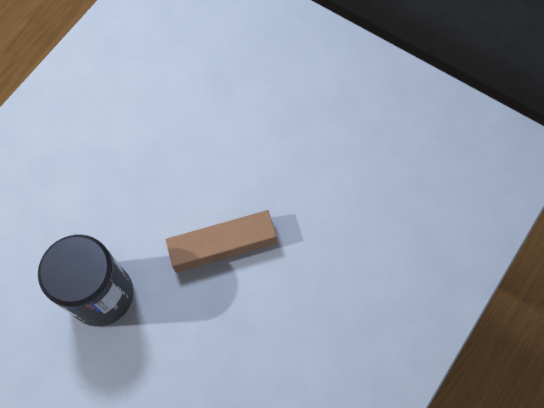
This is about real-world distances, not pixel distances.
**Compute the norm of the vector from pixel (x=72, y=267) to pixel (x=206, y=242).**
approximately 15.6 cm

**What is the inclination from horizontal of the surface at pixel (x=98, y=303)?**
approximately 90 deg

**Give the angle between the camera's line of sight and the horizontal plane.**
approximately 69 deg

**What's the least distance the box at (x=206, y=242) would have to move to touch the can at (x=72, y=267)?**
approximately 5.0 cm

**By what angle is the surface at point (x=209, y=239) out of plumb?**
approximately 90 deg

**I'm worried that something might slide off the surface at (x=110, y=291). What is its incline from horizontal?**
approximately 90 deg

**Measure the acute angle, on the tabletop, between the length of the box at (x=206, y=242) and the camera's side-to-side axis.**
approximately 16 deg

